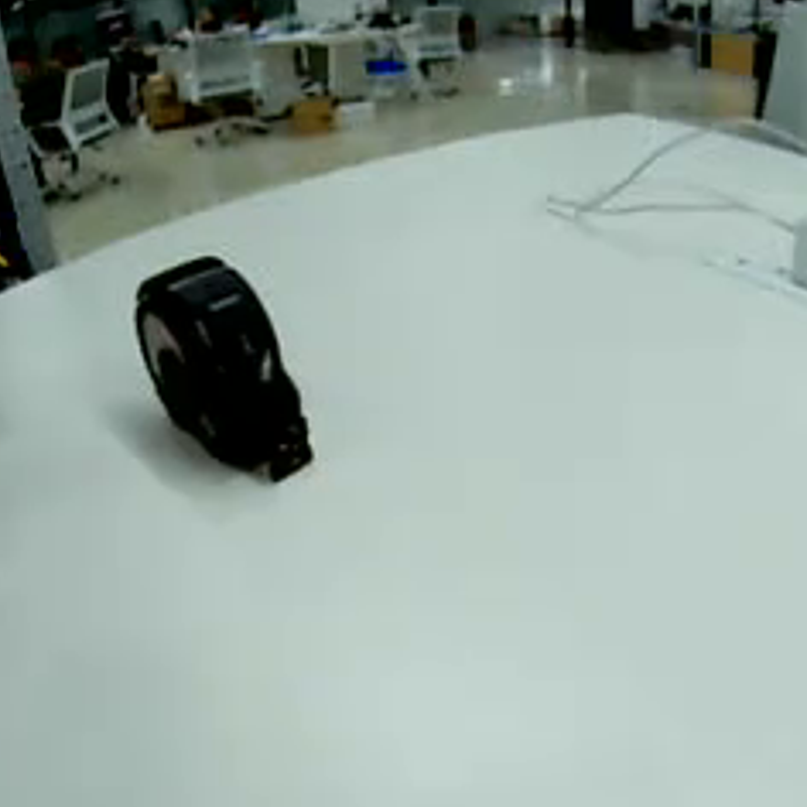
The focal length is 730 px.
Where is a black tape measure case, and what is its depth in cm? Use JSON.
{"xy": [206, 336], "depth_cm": 29.8}
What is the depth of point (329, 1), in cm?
452.7
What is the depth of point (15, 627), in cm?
26.0
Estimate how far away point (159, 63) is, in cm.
424.2
